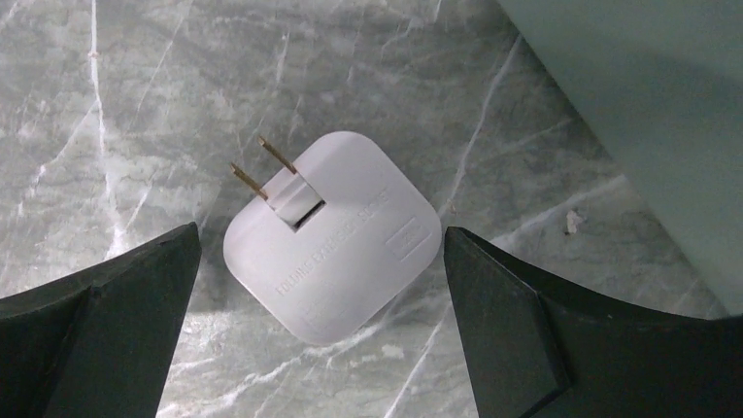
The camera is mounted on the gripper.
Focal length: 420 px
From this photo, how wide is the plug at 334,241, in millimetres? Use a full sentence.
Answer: The real-world width of the plug at 334,241 is close to 65 mm.
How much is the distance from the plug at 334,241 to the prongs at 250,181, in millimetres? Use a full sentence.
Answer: The real-world distance between the plug at 334,241 and the prongs at 250,181 is approximately 37 mm.
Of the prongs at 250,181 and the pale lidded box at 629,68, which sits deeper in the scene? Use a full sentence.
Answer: Of the prongs at 250,181 and the pale lidded box at 629,68, the camera is farther from the prongs.
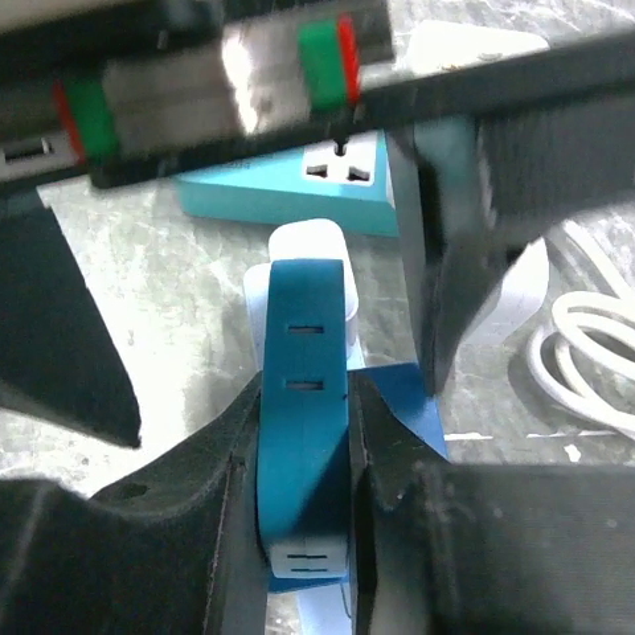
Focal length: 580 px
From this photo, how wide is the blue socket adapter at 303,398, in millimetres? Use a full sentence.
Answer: The real-world width of the blue socket adapter at 303,398 is close to 16 mm.
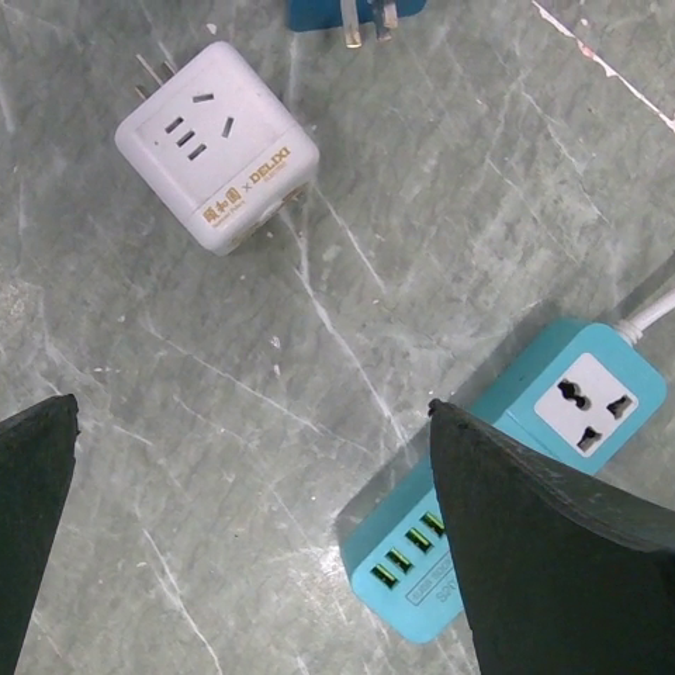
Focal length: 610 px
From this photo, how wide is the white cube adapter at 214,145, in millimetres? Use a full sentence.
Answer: The real-world width of the white cube adapter at 214,145 is close to 55 mm.
